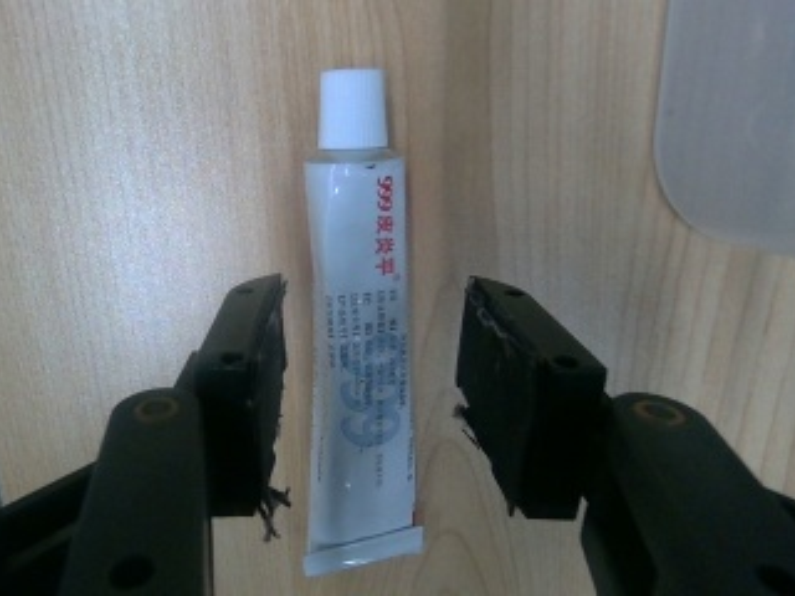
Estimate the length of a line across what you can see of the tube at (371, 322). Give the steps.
True size ~ 2.2 cm
Endpoints: (313, 322), (407, 323)
Size in pixels = sqrt((407 - 313)**2 + (323 - 322)**2) = 94 px
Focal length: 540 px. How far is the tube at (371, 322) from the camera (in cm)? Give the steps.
Depth = focal length * true size / size in pixels = 540 * 2.2 / 94 = 12.6 cm
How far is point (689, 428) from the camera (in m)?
0.066
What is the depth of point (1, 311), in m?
0.139
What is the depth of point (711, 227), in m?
0.136
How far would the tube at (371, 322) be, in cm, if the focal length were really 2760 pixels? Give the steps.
Depth = focal length * true size / size in pixels = 2760 * 2.2 / 94 = 64.6 cm
